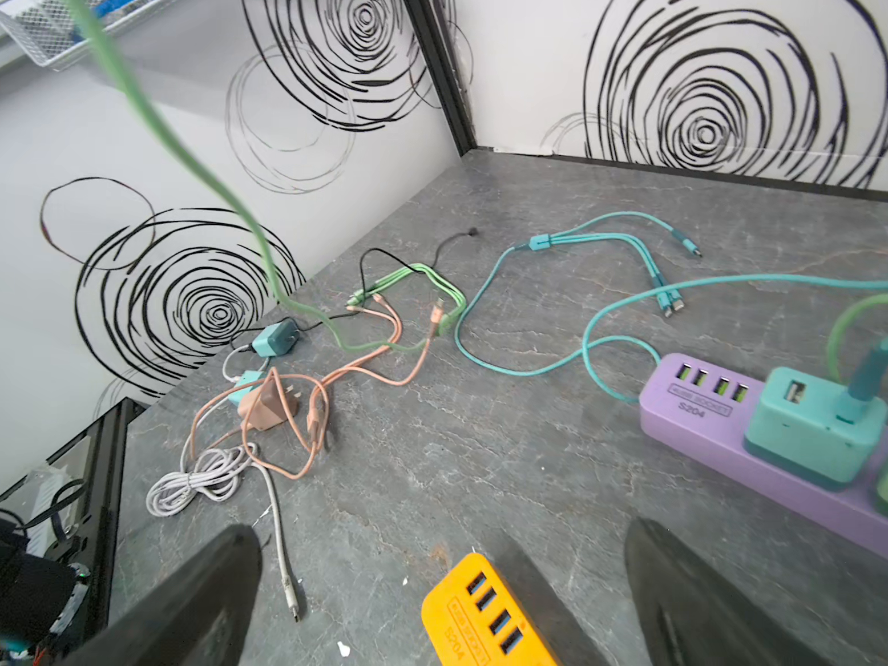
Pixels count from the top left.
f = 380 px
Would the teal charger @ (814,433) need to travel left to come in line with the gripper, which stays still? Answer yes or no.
yes

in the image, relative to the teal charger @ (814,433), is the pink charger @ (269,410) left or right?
left

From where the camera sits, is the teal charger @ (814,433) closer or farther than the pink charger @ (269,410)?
closer

